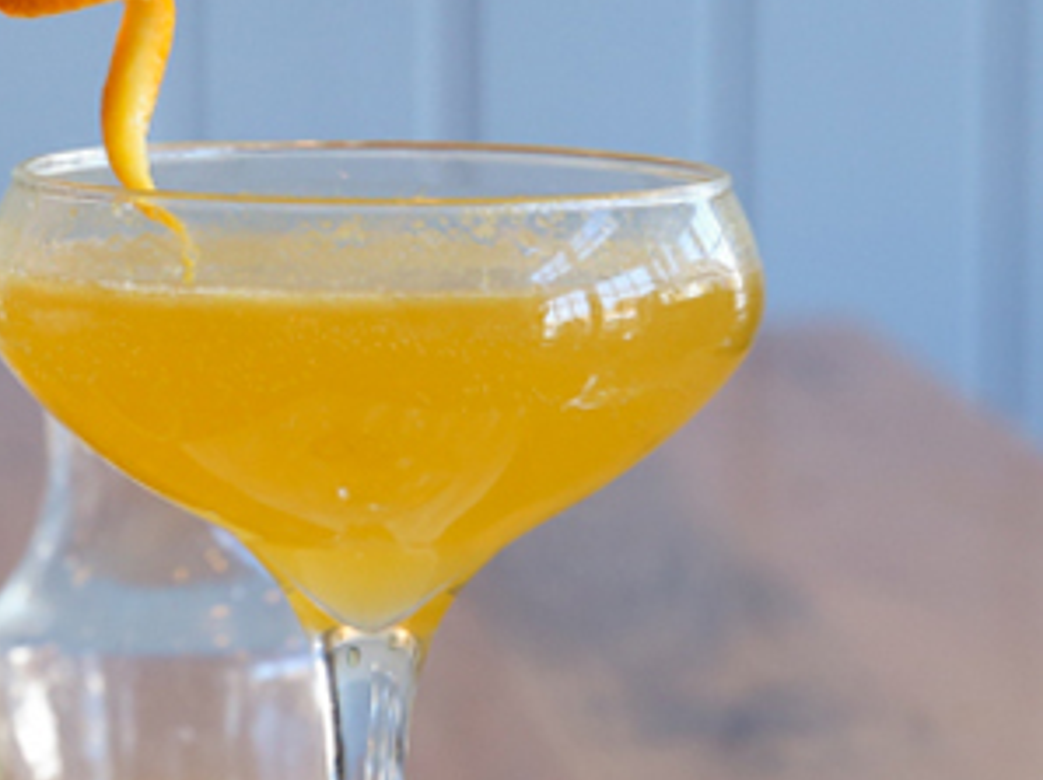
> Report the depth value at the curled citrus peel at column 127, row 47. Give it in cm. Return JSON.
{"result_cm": 56.8}
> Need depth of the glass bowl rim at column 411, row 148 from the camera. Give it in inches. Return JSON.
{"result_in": 23.6}
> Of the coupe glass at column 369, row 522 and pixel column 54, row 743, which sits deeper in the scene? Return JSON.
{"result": "pixel column 54, row 743"}
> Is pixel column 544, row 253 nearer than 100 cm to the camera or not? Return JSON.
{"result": true}
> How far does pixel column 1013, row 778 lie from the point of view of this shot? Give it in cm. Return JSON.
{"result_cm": 82.2}
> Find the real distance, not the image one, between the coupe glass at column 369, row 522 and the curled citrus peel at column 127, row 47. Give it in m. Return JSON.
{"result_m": 0.071}
